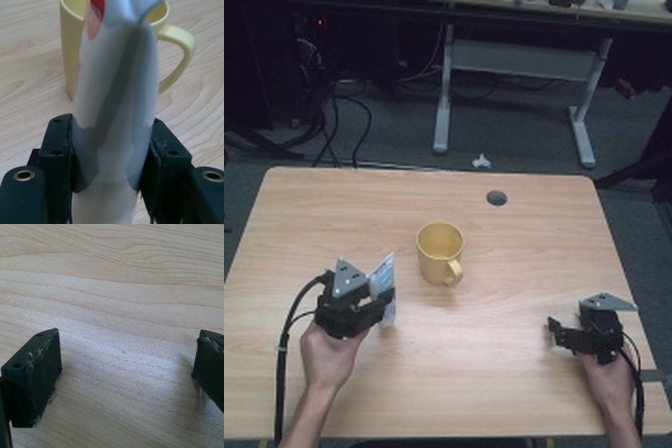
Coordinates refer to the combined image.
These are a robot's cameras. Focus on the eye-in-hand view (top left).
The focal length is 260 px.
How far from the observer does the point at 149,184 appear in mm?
84

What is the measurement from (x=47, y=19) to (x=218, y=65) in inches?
9.37

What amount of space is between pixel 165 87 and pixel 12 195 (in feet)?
0.664

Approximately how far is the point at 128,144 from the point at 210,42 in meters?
0.345

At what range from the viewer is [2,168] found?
20.4 centimetres

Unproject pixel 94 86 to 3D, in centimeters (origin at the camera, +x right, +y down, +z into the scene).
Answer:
(-0.5, -0.7, 6.8)

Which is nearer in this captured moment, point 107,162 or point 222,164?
point 107,162

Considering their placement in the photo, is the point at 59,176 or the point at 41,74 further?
the point at 41,74

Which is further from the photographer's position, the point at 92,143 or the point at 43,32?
the point at 43,32

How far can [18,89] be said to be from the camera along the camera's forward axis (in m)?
0.263

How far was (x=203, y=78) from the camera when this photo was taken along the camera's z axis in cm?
32.2

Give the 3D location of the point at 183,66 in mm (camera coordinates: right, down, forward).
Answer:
(59, -39, 227)

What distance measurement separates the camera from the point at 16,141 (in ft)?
0.730

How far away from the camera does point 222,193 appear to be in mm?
65

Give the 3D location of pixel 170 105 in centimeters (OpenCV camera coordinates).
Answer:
(6.2, -0.7, 28.4)

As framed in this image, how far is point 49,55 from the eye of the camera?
30.7 cm

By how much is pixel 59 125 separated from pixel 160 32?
0.139m

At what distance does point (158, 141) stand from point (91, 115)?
1.08 inches

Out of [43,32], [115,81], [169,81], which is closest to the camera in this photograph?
[115,81]

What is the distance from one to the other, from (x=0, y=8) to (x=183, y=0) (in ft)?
0.980

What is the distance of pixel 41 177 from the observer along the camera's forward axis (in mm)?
66

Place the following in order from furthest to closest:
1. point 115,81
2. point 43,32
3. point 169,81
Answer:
point 43,32 > point 169,81 > point 115,81

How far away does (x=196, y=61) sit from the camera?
13.50 inches
